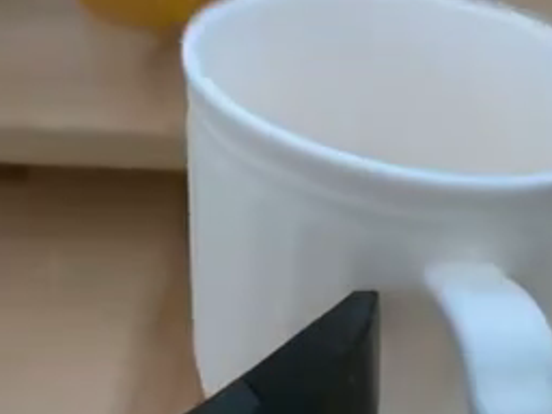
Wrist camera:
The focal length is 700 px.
Which would the camera see as farther away: the spot at (95, 374) or the spot at (134, 242)?
Answer: the spot at (134, 242)
Does the gap between the lens and the spot at (54, 281) exceed 43 cm?
Answer: no
How far off is the spot at (311, 108) from the spot at (134, 242), in cm?
Answer: approximately 9.1 cm
What distance separates the spot at (113, 277) from the spot at (501, 61), in cm?
Answer: approximately 12.8 cm
Taking the spot at (432, 95) as the closer one, how much farther is the spot at (113, 277), in cm?
Answer: approximately 5.8 cm
